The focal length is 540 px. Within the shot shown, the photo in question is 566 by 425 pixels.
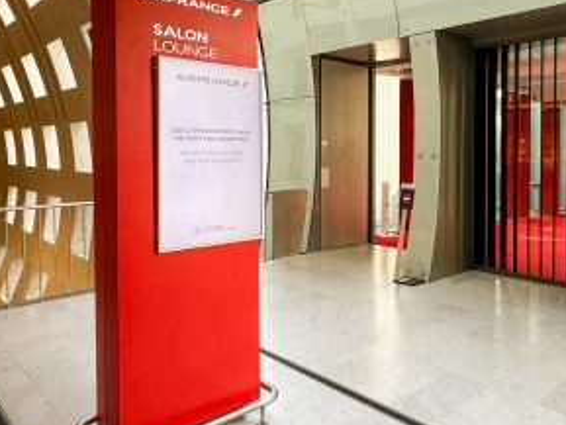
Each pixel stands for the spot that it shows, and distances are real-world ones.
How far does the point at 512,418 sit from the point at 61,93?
1404 centimetres

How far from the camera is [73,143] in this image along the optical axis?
47.9 ft

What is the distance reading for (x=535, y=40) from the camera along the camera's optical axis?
5.53 meters

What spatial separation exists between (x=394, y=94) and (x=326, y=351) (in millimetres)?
7490

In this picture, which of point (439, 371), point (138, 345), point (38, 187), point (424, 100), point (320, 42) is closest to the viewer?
point (138, 345)

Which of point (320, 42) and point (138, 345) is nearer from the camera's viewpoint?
point (138, 345)

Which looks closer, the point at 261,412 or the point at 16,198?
the point at 261,412

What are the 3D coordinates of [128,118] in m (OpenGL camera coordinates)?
(-0.65, 0.41, -2.47)

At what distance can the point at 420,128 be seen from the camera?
5.91m

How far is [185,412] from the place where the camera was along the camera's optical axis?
2.77 m

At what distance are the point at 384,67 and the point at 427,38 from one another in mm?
2318

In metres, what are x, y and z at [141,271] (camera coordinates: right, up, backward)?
(-0.61, -0.26, -2.57)

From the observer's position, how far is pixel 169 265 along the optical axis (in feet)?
8.70

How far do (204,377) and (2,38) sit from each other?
15652 mm

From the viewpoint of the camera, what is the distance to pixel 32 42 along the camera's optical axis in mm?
14240

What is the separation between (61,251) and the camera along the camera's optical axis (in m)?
16.9

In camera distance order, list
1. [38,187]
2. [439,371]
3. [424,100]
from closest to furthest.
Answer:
[439,371], [424,100], [38,187]

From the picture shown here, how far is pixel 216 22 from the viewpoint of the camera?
2.71 meters

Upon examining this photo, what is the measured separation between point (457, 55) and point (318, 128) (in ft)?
7.60

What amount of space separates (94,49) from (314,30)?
5.02 meters

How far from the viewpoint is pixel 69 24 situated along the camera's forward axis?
1212 centimetres

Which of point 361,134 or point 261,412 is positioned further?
point 361,134

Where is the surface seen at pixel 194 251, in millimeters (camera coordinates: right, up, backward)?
(-406, -187, -2724)
